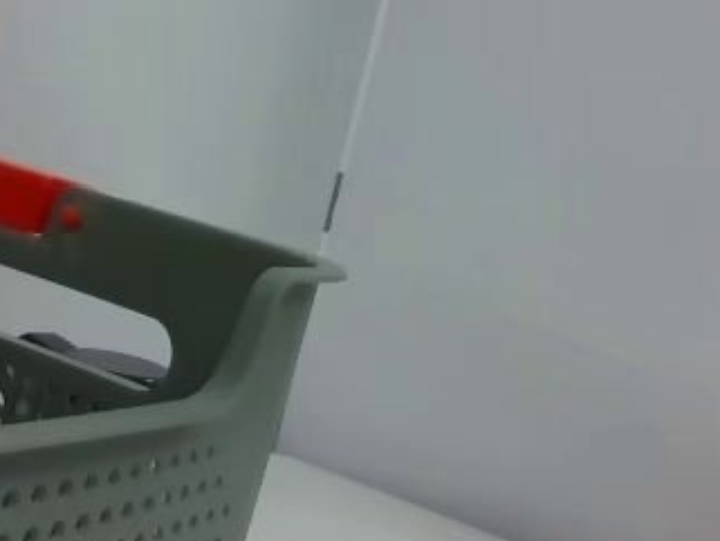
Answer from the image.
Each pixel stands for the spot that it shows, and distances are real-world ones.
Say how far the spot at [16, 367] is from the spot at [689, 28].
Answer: 56.0 centimetres.
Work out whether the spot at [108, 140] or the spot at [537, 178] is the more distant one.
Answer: The spot at [537, 178].
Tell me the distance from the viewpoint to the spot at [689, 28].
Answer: 90.2 centimetres.
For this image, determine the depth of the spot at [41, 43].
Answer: 65.8 centimetres.
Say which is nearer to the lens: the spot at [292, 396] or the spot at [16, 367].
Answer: The spot at [16, 367].
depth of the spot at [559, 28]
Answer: 92.9 centimetres.
